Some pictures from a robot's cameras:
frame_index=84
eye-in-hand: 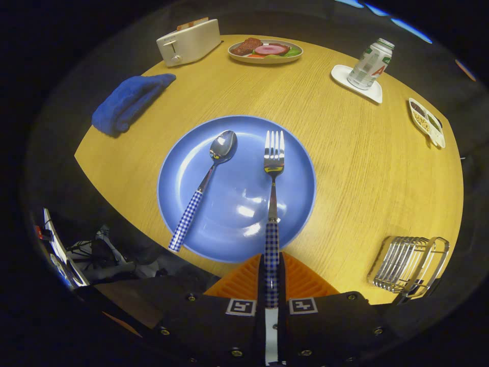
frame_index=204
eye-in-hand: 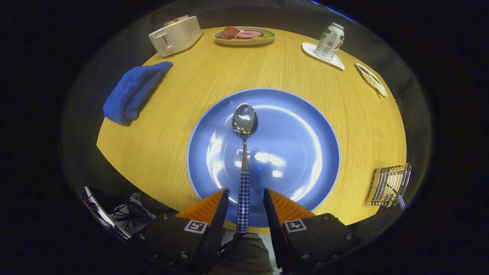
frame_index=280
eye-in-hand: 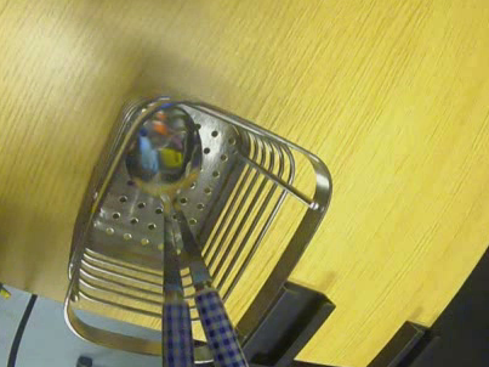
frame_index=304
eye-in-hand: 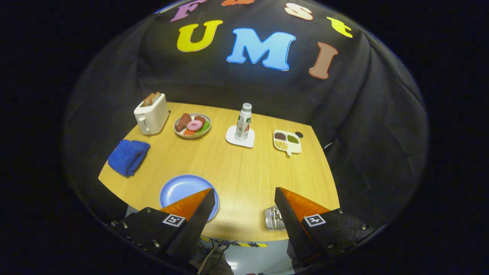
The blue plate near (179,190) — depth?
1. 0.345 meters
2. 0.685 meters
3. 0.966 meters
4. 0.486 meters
1. 0.345 meters
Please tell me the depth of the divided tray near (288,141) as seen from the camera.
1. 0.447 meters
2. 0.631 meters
2. 0.631 meters
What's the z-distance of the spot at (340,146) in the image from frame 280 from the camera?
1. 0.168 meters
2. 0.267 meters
2. 0.267 meters
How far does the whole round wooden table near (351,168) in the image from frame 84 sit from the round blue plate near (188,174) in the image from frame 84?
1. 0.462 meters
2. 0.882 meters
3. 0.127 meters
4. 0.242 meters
4. 0.242 meters
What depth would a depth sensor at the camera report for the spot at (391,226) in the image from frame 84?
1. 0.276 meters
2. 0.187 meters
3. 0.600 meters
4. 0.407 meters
2. 0.187 meters
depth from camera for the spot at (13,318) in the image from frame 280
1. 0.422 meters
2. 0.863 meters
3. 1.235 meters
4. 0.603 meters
2. 0.863 meters
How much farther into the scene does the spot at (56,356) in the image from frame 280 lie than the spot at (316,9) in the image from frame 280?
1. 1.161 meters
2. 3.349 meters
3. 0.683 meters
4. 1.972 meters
3. 0.683 meters
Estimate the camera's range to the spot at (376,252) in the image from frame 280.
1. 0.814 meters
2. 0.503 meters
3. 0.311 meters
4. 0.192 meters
3. 0.311 meters
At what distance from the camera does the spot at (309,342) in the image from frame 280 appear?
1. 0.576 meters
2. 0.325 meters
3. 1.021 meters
2. 0.325 meters
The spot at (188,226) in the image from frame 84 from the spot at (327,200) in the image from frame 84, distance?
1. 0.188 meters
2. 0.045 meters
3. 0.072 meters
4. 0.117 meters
1. 0.188 meters
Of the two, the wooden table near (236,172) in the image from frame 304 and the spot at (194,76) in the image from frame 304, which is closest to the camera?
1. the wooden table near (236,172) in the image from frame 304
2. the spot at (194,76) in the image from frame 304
1. the wooden table near (236,172) in the image from frame 304
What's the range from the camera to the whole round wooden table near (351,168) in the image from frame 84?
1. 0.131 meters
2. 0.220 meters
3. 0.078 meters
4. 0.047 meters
2. 0.220 meters
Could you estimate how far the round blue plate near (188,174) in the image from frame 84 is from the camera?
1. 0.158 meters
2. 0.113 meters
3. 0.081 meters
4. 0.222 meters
4. 0.222 meters
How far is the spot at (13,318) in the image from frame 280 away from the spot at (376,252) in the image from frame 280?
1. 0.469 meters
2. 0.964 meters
2. 0.964 meters
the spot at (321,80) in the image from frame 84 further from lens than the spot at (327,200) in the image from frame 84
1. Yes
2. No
1. Yes
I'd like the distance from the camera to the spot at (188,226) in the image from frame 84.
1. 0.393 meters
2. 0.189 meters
2. 0.189 meters
